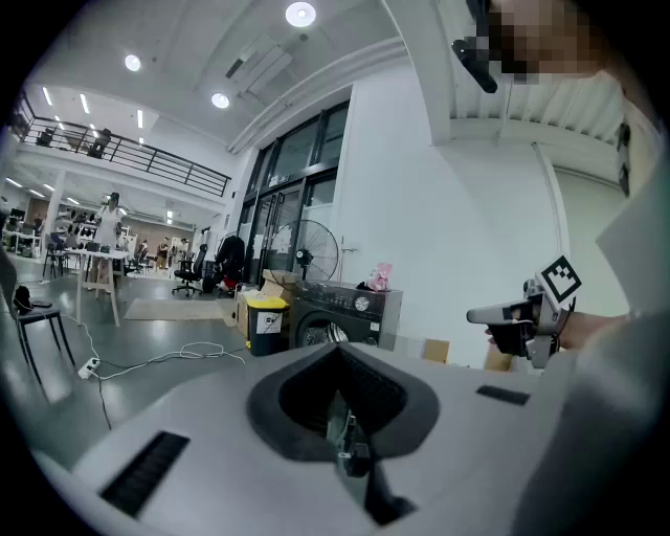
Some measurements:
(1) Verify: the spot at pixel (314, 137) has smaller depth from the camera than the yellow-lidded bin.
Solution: Nope.
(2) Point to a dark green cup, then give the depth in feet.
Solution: Dark green cup not found.
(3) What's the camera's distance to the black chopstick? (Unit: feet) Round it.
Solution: Can't see any black chopstick.
